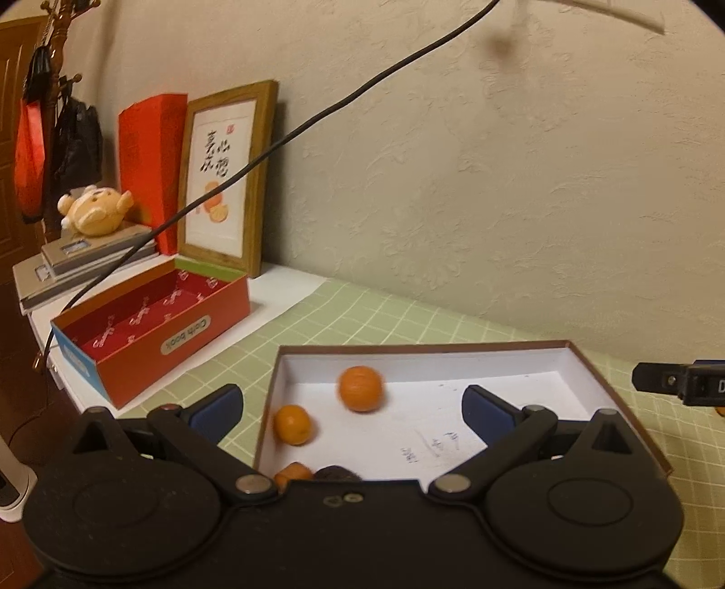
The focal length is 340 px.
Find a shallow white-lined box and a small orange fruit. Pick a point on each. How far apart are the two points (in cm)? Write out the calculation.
Shallow white-lined box: at (419, 436), depth ~ 27.5 cm
Small orange fruit: at (361, 383), depth ~ 28.9 cm
Difference across the image ~ 6.8 cm
Depth difference = 28.9 - 27.5 = 1.4 cm
Straight-line distance = sqrt(difference across the image**2 + depth difference**2) = sqrt(6.8**2 + 1.4**2) = 6.9 cm
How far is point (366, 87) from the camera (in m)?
0.287
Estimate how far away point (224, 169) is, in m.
0.546
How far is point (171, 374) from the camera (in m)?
0.332
